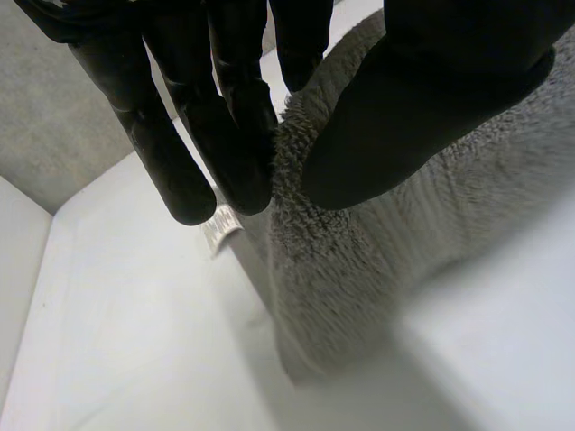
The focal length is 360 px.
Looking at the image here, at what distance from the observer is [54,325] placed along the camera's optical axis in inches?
15.61

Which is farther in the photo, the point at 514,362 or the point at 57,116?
the point at 57,116

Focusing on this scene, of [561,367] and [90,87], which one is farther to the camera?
[90,87]

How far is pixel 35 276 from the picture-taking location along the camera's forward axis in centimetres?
50.5

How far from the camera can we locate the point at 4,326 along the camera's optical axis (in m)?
0.405

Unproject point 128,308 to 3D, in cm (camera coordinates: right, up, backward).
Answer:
(-16.0, -9.4, -35.5)

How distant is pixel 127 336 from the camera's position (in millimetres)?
326

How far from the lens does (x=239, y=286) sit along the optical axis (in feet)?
1.000

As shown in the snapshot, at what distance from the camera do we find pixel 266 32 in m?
0.715

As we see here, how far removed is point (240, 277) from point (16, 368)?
27.7cm

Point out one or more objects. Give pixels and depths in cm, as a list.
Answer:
- small white label (217, 231): 37.1 cm

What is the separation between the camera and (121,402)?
0.275 metres

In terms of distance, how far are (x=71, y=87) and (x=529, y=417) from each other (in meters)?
0.744

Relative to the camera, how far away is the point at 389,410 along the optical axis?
0.615ft

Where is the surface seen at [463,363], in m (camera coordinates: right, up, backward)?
(0.094, -0.080, -0.187)

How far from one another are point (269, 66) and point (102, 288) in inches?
19.39

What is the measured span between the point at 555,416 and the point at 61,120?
0.759 meters

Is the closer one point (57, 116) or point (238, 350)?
point (238, 350)
